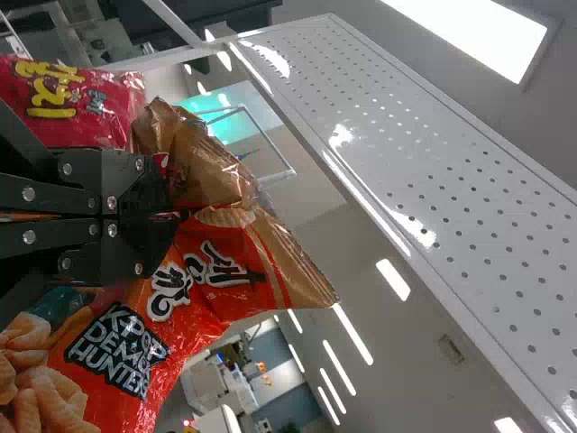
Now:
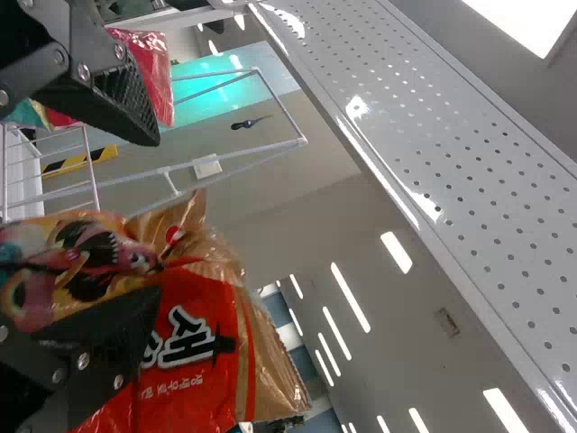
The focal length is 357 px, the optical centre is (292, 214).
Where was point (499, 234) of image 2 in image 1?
[489, 254]
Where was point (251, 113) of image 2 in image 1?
[240, 148]
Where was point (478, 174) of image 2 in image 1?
[462, 194]
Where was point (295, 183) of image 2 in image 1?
[286, 215]
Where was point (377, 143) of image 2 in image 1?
[358, 169]
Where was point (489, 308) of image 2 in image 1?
[485, 333]
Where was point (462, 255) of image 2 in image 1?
[452, 278]
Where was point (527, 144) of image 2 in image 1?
[510, 163]
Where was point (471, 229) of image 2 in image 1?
[460, 250]
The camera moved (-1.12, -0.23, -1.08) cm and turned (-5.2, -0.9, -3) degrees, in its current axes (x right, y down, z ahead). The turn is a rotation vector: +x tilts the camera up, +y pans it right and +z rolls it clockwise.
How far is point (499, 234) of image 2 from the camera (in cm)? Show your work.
Match in image 1: (489, 254)
Lens distortion: small
Corrected for the turn = (489, 254) rotated by (5.2, 0.9, 3) degrees = (493, 232)
Shift in x = 493 − 499 = -6 px, too small to triangulate
Estimated depth ≈ 30.1 cm
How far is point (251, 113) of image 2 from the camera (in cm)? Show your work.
Match in image 1: (240, 148)
Lens distortion: small
Corrected for the turn = (240, 148) rotated by (5.2, 0.9, 3) degrees = (249, 111)
Shift in x = 249 − 251 = -2 px, too small to triangulate
Estimated depth ≈ 187.7 cm
